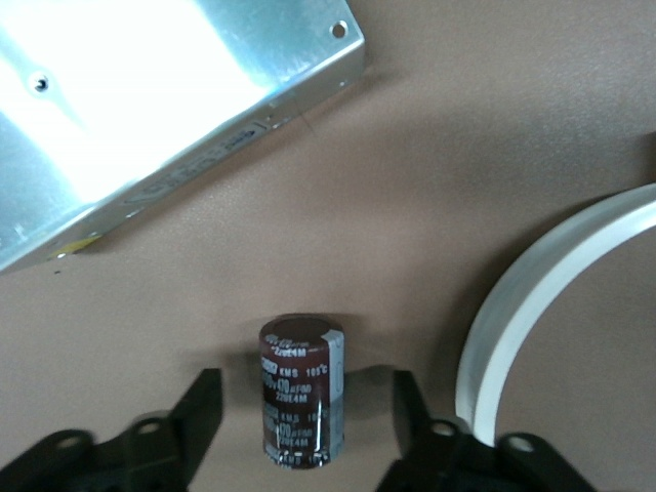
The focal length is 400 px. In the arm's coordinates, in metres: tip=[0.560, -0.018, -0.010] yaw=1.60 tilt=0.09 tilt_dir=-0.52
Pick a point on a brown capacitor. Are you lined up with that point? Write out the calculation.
Brown capacitor: at (299, 379)
Spot straight below the gripper: (306, 400)
Offset right in the picture ≈ 0.002 m
Offset up in the picture ≈ 0.026 m
Picture right, in the arm's axes = (cos(yaw), sin(yaw)) = (cos(1.60), sin(1.60)) = (-0.029, 1.000)
Picture up, in the arm's axes = (-sin(yaw), cos(yaw)) = (-1.000, -0.029)
Move = offset right × picture right + offset up × picture up = 0.002 × (-0.029, 1.000) + 0.026 × (-1.000, -0.029) = (-0.026, 0.001) m
New position = tip + move = (0.560, -0.018) + (-0.026, 0.001) = (0.534, -0.017) m
Length of the move = √((-0.026)² + 0.001²) = 0.026 m
Lined up (within 0.02 m)? 0.026 ≥ 0.02, so no
